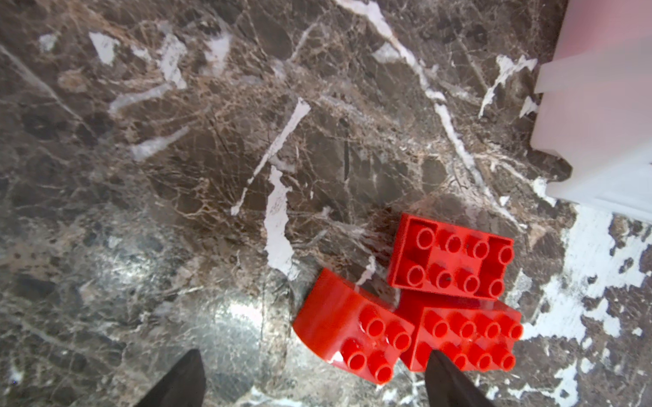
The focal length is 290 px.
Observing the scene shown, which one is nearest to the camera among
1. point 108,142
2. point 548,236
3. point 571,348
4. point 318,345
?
point 108,142

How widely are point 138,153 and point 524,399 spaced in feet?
0.88

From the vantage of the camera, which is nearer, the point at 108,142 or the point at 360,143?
the point at 108,142

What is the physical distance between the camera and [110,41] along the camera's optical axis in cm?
10.0

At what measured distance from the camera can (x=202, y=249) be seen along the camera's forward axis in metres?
0.12

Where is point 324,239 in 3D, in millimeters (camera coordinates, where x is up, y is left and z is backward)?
(-16, 1, -138)

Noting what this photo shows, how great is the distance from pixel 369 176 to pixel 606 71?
0.11 metres

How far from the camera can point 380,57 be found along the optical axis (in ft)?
0.44

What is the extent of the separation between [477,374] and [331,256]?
0.13 m

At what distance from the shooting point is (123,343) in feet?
0.38

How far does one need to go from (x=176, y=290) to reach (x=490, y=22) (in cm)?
19.1

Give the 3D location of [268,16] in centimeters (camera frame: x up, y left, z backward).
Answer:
(7.1, 2.3, -11.5)

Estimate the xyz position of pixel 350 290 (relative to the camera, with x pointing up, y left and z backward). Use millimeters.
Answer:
(-36, -11, -129)

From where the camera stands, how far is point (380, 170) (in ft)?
0.47

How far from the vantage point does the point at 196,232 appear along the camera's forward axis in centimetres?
11.9

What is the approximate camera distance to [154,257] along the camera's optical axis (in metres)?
0.12

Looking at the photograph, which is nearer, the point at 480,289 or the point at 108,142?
the point at 108,142

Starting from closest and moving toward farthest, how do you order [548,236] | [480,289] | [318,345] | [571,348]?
[318,345], [480,289], [548,236], [571,348]

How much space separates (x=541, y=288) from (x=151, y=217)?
0.23m

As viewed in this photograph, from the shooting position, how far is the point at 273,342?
0.14 m

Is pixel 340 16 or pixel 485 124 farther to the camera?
pixel 485 124

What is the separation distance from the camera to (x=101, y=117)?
103 millimetres

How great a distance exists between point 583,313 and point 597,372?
0.05m
